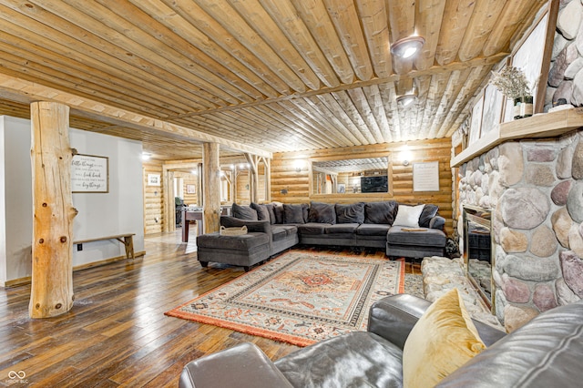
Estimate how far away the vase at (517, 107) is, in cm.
181.9
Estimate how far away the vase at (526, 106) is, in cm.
176.4
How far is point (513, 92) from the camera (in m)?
1.83
